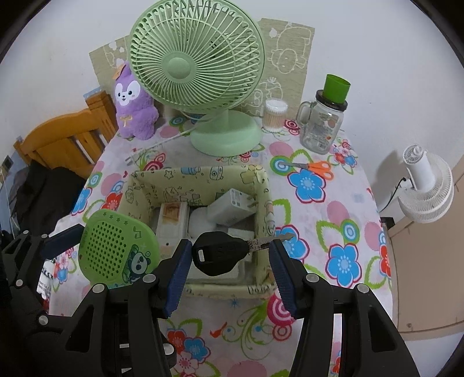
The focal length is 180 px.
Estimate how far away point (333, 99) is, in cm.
27.1
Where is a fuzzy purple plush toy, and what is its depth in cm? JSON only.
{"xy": [137, 114], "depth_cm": 37.0}
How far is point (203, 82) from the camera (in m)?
0.21
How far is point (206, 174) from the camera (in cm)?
23.6
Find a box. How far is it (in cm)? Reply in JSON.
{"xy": [199, 186], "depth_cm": 25.4}
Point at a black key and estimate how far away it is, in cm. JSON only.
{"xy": [216, 251], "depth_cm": 11.9}
